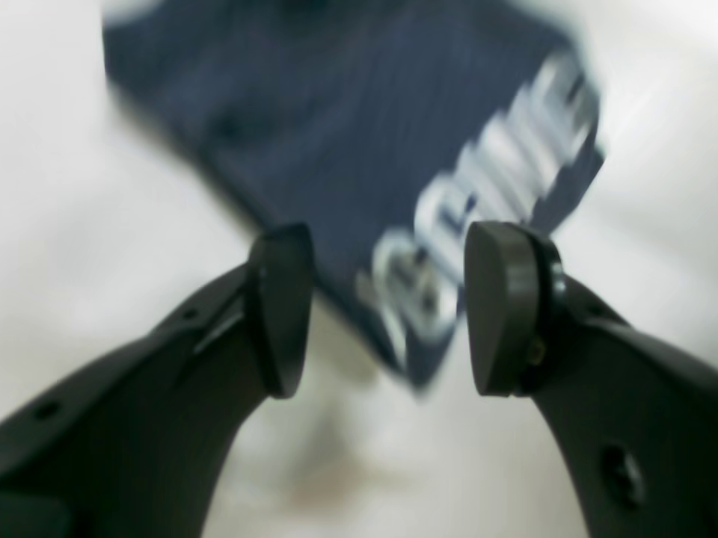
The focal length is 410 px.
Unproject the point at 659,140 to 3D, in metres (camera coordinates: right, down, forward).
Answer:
(0.155, -0.066, 0.194)

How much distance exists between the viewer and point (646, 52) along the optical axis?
7.59 inches

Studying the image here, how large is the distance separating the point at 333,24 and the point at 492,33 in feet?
0.27

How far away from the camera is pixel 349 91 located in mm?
210

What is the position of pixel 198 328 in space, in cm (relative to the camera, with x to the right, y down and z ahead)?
(-2.9, 1.1, 7.8)

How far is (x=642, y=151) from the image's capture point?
7.70 inches

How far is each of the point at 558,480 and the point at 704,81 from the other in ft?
0.69

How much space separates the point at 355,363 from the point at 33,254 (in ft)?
0.61

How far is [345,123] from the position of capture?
0.21m

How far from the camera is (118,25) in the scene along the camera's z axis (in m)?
0.23

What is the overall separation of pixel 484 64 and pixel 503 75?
0.45 inches

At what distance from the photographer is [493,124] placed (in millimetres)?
200

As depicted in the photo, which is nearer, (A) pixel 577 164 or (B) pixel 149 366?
(B) pixel 149 366

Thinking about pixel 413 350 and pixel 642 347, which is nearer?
pixel 642 347

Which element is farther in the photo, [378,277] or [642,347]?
[378,277]

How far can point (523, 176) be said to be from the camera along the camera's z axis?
0.640 ft

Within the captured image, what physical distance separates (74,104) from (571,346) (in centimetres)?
27.5

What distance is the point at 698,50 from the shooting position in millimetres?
190

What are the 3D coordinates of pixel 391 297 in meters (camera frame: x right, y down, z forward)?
(0.016, 0.014, 0.195)

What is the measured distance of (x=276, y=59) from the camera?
0.22 metres

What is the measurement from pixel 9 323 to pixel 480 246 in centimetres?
25.9
